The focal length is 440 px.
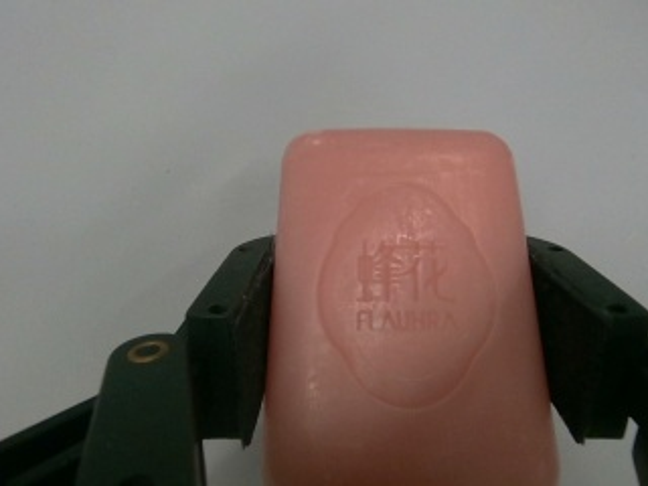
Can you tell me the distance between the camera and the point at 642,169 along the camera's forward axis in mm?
133

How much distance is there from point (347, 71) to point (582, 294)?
11.2 cm

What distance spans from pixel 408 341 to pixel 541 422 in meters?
0.026

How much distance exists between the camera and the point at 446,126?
0.141 metres

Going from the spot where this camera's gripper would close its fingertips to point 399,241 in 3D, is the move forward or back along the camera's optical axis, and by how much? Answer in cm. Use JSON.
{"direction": "back", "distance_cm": 3.9}

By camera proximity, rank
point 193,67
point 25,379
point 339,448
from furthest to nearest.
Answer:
point 193,67 → point 25,379 → point 339,448

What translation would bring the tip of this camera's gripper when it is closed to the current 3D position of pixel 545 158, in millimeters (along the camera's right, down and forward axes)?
(55, -34, 23)

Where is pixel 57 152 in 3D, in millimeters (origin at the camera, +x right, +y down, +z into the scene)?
(-84, -28, 142)

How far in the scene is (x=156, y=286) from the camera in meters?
0.124

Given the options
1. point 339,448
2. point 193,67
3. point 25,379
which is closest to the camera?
point 339,448

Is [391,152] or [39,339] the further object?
[39,339]

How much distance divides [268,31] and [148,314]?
10.7 cm

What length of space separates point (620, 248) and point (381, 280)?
0.092 m

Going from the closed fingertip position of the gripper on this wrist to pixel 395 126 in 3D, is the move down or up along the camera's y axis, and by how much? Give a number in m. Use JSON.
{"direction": "up", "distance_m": 0.045}

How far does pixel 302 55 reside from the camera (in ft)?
0.508

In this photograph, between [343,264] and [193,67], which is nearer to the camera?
[343,264]

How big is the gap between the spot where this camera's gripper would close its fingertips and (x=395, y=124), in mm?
55

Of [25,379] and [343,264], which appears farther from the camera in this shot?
[25,379]

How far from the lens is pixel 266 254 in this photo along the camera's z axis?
8.7 centimetres

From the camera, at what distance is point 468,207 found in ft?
0.250

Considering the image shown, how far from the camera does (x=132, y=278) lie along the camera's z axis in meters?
0.125

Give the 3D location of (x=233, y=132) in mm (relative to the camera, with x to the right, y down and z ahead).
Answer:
(-29, -36, 143)

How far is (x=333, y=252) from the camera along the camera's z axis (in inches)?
2.95

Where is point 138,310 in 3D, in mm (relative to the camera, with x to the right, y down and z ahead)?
(-50, 18, 122)

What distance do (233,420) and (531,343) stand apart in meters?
0.051

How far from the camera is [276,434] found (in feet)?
0.232

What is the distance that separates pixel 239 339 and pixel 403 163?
1.64 inches
